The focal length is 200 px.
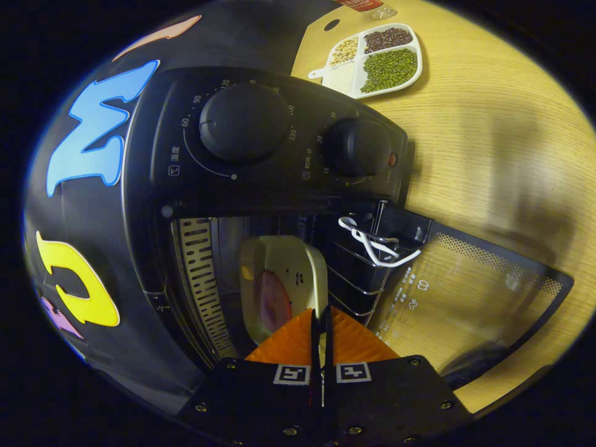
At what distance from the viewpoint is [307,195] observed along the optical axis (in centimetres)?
9.8

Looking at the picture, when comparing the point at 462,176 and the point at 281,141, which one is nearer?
the point at 281,141

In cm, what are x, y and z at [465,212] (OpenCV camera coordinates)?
(11.8, -1.0, 10.4)

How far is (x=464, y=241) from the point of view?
105 millimetres

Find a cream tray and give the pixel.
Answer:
[285, 267]

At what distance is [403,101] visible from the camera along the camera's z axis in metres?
0.130

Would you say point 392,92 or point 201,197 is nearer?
point 201,197

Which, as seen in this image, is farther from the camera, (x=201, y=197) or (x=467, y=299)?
(x=467, y=299)

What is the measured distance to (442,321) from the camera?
11.3 cm

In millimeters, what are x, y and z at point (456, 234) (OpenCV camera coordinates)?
(115, 9, 111)

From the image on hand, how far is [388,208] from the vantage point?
0.401 ft

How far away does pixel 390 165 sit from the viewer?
119 mm

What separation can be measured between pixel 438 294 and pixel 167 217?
187mm

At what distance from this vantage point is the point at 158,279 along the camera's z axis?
0.073m

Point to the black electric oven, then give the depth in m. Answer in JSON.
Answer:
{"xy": [267, 143], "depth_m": 0.067}

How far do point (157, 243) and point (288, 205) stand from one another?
0.067 m

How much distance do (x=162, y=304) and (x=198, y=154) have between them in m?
0.083

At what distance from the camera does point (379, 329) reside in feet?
0.573

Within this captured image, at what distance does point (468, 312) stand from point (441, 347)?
0.050 metres

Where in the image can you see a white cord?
[367, 246]
